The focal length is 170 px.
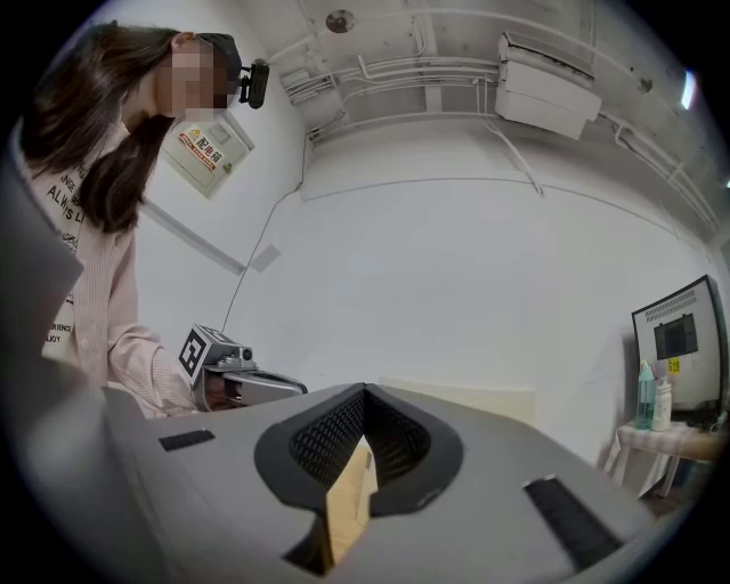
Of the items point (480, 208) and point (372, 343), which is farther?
point (480, 208)

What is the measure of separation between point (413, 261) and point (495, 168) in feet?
3.081

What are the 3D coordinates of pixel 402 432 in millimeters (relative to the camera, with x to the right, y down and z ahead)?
(17, 68, 70)

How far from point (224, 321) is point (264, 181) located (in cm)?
90.7

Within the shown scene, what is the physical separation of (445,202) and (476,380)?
844 mm

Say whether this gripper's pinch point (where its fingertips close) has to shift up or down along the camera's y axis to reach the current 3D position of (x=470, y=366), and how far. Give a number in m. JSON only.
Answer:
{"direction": "down", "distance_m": 0.208}

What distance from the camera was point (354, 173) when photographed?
1.074 m

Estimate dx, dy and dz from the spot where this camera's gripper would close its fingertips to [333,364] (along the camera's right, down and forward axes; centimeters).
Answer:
(-12.6, 23.4, 55.1)

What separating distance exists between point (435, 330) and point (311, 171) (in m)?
1.504

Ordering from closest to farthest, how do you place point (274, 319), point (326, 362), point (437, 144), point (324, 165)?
1. point (326, 362)
2. point (274, 319)
3. point (437, 144)
4. point (324, 165)

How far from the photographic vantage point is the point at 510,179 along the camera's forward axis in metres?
0.762

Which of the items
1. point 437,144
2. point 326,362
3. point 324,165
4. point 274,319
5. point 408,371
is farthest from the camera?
point 324,165

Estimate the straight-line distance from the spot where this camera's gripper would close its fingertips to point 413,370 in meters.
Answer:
0.548

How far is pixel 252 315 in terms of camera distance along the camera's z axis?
0.848 meters

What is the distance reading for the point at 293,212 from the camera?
1.065 meters

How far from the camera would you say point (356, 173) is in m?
1.067

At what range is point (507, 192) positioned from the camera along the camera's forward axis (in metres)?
0.742

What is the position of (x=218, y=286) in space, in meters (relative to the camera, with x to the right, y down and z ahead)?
(-0.785, -0.034, 0.749)

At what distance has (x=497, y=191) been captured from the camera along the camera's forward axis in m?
0.758

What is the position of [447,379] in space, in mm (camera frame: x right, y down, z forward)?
(285, 303, 537)

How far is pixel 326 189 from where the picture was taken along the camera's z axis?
1.082 metres

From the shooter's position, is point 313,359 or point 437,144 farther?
point 437,144

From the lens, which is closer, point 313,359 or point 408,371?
point 408,371

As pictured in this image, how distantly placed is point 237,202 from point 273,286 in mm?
542

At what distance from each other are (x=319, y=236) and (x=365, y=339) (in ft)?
2.045

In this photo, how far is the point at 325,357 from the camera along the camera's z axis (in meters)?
0.675

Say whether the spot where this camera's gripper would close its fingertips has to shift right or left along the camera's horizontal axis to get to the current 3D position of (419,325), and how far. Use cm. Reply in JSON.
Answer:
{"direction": "right", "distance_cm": 20.6}
